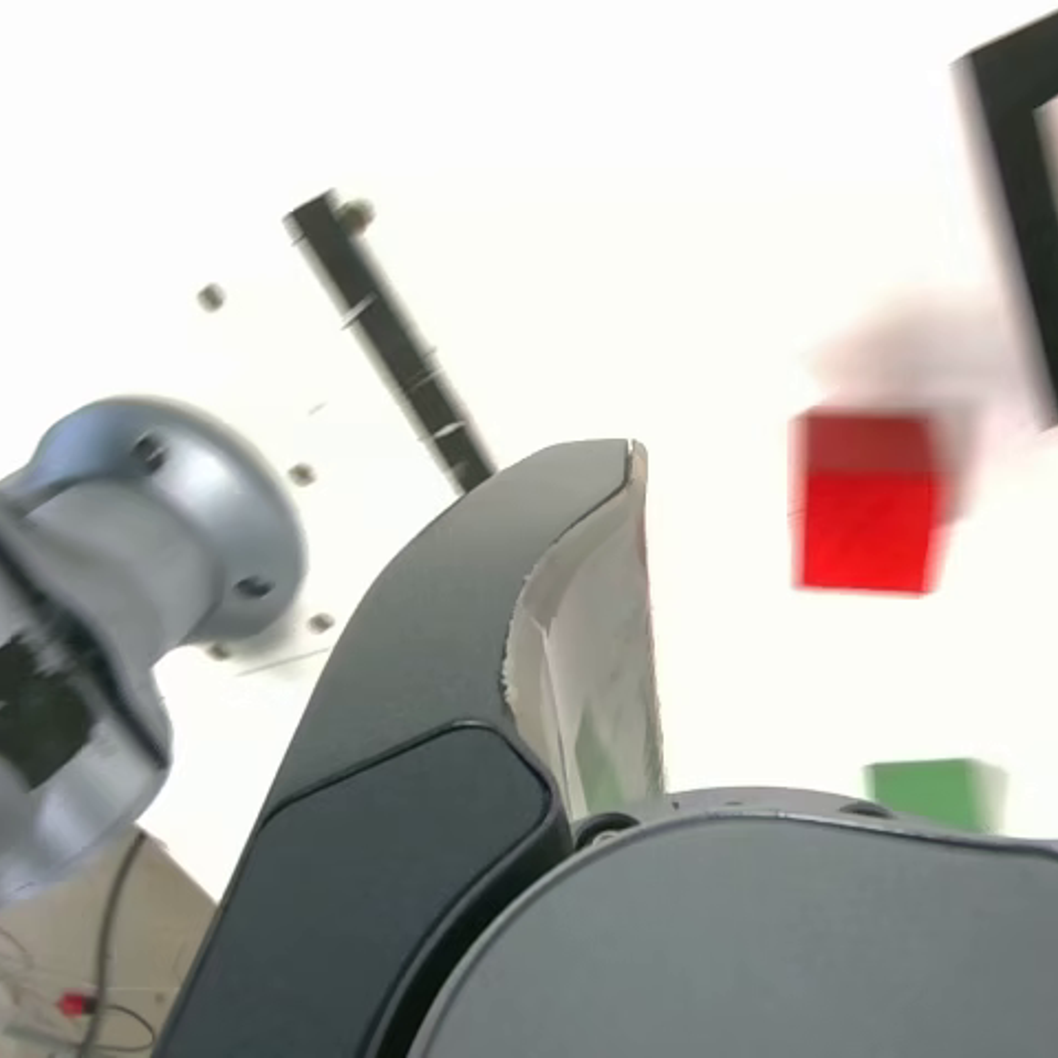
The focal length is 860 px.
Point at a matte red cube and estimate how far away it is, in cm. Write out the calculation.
Position in the image: (869, 468)
Edge pixels: (870, 415), (870, 589)
Size in the image = 589 - 415 = 174 px
True size ≈ 5.2 cm
Depth = focal length * true size / size in the image = 860 * 5.2 / 174 = 25.7 cm
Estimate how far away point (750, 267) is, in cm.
24.6
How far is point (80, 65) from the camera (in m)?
0.249
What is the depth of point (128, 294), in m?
0.286
